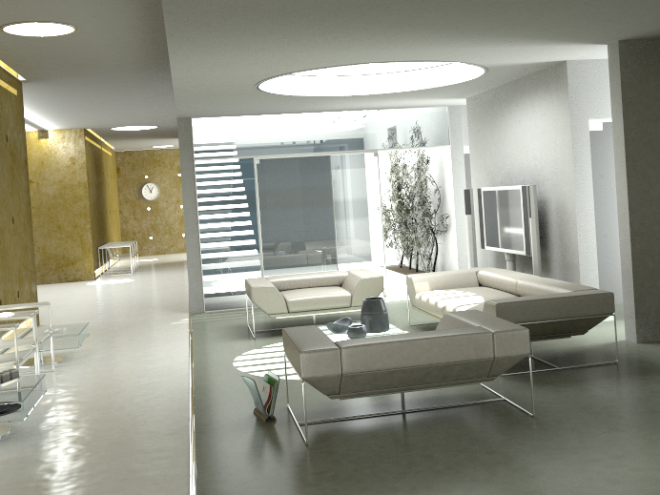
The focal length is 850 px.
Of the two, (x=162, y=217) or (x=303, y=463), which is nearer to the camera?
(x=303, y=463)

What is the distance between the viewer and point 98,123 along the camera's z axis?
57.6ft

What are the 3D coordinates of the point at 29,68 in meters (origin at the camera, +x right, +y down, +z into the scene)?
(-3.68, -2.20, 10.40)

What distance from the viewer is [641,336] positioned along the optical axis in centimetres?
751

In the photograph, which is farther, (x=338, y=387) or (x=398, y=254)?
(x=398, y=254)

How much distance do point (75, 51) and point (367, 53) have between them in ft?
12.8

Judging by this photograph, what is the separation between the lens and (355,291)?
369 inches

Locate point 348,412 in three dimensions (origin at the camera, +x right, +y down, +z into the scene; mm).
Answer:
(130, 1134, 5886)

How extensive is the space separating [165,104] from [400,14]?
32.6 ft

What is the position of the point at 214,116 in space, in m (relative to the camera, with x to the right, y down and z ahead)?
(-1.61, -1.82, 11.74)

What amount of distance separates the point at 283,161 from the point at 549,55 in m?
4.82

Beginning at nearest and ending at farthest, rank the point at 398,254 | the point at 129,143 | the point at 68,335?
1. the point at 68,335
2. the point at 398,254
3. the point at 129,143

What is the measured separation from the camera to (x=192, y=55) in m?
6.81

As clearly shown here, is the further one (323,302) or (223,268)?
(223,268)

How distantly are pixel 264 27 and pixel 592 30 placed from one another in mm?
2750

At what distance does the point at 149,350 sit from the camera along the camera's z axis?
355 inches

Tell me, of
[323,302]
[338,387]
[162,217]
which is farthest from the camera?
[162,217]

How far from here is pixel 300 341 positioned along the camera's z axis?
215 inches

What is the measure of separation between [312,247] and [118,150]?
15.5 m

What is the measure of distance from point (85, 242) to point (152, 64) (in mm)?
8668

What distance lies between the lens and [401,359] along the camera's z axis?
5.24 metres

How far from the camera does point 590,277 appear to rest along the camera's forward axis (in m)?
8.52

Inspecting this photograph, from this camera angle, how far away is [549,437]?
196 inches
